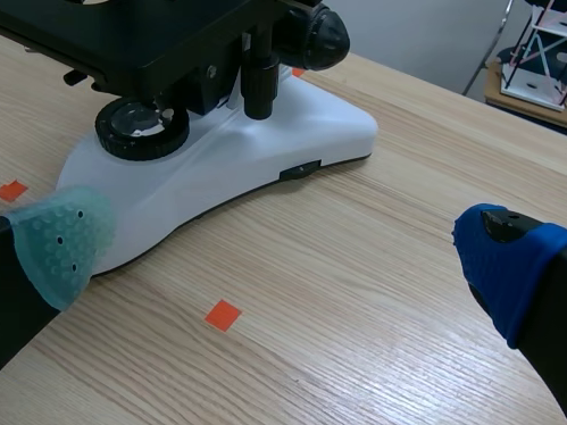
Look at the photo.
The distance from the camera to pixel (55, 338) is thirty-one centimetres.
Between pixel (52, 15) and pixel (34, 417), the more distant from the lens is pixel (34, 417).
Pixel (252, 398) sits twenty-nine centimetres from the camera.
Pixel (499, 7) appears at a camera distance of one hundred thirty-two centimetres.
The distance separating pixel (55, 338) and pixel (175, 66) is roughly twenty-one centimetres.
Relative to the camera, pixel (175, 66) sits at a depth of twenty-two centimetres.
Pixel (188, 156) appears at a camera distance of thirty-three centimetres.
